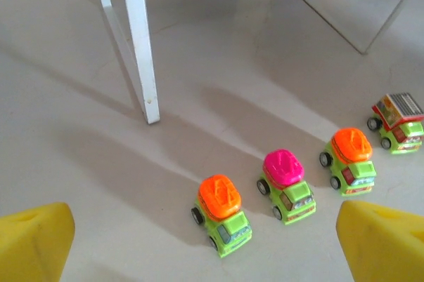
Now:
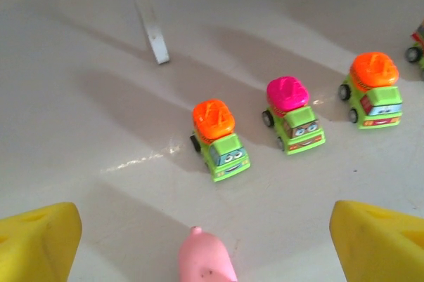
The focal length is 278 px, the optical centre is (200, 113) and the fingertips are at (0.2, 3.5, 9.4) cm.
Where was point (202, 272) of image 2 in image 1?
out of view
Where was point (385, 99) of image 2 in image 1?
[364, 173]
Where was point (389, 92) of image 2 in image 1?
[367, 167]
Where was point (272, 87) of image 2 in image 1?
[270, 160]
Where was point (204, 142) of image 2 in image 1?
[212, 219]
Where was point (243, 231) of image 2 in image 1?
out of view
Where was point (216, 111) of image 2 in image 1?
[225, 189]
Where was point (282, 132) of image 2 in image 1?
[280, 203]
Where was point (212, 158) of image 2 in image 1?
[221, 236]
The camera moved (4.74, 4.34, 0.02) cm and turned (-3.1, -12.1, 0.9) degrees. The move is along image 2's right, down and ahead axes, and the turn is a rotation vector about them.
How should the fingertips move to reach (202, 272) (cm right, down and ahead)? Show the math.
Match in image 1: out of view, so can't triangulate
Depth ~ 14.6 cm
Right of the camera ~ 0.2 cm
Down from the camera ~ 8.5 cm
From the fingertips = (right, down, depth) - fingertips = (0.2, 8.5, 14.6) - (0.2, 3.5, 9.4) = (0.0, 5.0, 5.2) cm
Would the fingertips close on that exact spot? no
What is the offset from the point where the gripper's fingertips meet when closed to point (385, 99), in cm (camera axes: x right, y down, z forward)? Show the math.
Match in image 1: (364, 173)
Lens distortion: small
Corrected for the turn = (364, 173) rotated by (3.1, 12.1, -0.9) degrees = (454, 163)
Disparity in x = 454 - 385 = 69 px
Pixels from centre = 454 - 200 = 254 px
Depth = (focal length * move right - pixels from centre * move ahead) / disparity = (278 * 4.74 - 254 * 0.02) / 69 = (1317.72 - 5.08) / 69 = 1312.64 / 69 = 19.0 cm
Right of the camera ~ 12.9 cm
Down from the camera ~ -0.9 cm
From the fingertips = (right, down, depth) - fingertips = (12.9, -0.9, 19.0) - (0.2, 3.5, 9.4) = (12.7, -4.4, 9.6) cm
Would the fingertips close on that exact spot? no
